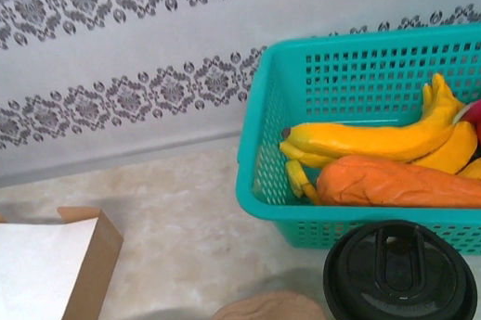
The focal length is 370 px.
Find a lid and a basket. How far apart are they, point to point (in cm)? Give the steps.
Lid: at (396, 276), depth ≈ 22.0 cm
Basket: at (364, 79), depth ≈ 43.8 cm
Offset in the image plane ≈ 20.8 cm
Depth offset = 43.8 - 22.0 = 21.8 cm
Total distance = sqrt(offset in the image plane^2 + depth offset^2) = sqrt(20.8^2 + 21.8^2) = 30.1 cm
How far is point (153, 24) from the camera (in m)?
0.413
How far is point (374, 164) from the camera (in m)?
0.314
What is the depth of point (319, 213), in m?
0.276
